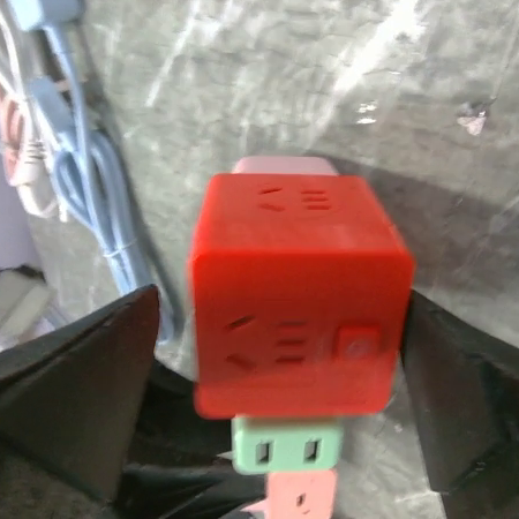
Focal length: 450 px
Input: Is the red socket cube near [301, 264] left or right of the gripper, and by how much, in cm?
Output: right 0.8
